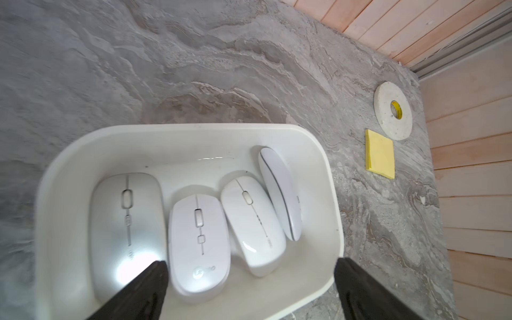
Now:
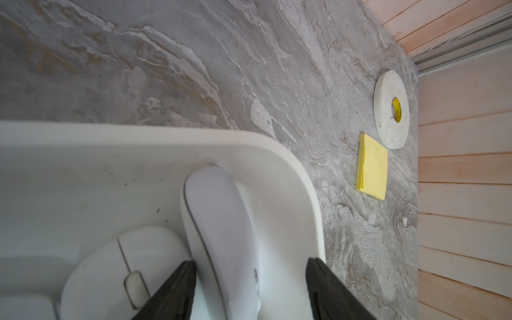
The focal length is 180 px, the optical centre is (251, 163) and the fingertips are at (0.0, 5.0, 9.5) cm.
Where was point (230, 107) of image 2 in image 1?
[274, 120]
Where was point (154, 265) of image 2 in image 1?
[251, 190]
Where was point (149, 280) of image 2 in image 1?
[251, 194]
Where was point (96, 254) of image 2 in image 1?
[228, 184]
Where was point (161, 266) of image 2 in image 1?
[254, 191]
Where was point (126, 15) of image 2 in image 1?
[227, 84]
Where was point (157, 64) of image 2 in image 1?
[240, 103]
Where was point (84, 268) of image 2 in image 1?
[227, 188]
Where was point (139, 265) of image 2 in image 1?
[246, 188]
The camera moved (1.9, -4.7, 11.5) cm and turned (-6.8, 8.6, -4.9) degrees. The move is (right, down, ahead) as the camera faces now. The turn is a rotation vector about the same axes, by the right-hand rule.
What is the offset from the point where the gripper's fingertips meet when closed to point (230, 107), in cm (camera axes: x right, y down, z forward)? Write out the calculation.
Same point in image 1: (274, 120)
Lens distortion: small
With the camera's turn undone = (274, 120) rotated by (6.8, -8.6, 4.9) degrees = (252, 98)
Parallax in x = 252 − 230 = 22 px
Pixels from centre = 252 − 251 = 1 px
Depth = (focal length × move right − pixels from centre × move ahead) ÷ parallax = (180 × 1.9 − 1 × 11.5) ÷ 22 = (342 − 11.5) ÷ 22 = 330.5 ÷ 22 = 15.0 cm
Right of the camera ≈ -1.8 cm
Down from the camera ≈ -4.4 cm
Offset = (right, down, depth) − fingertips = (-1.8, -4.4, 15.0) − (0.0, 5.0, 9.5) = (-1.8, -9.4, 5.5) cm
Is that point where the fingertips would close? no
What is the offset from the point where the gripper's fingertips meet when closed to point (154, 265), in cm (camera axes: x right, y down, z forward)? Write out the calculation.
Same point in image 1: (251, 190)
Lens distortion: small
With the camera's turn undone = (251, 190) rotated by (6.8, -8.6, 4.9) degrees = (223, 167)
Parallax in y = 167 − 265 = -98 px
Pixels from centre = 167 − 163 = 4 px
Depth = (focal length × move down − pixels from centre × move ahead) ÷ parallax = (180 × (-4.7) − 4 × 11.5) ÷ (-98) = (-846 − 46) ÷ (-98) = -892 ÷ (-98) = 9.1 cm
Right of the camera ≈ -4.9 cm
Down from the camera ≈ 4.8 cm
Offset = (right, down, depth) − fingertips = (-4.9, 4.8, 9.1) − (0.0, 5.0, 9.5) = (-4.9, -0.2, -0.4) cm
Is that point where the fingertips would close? maybe
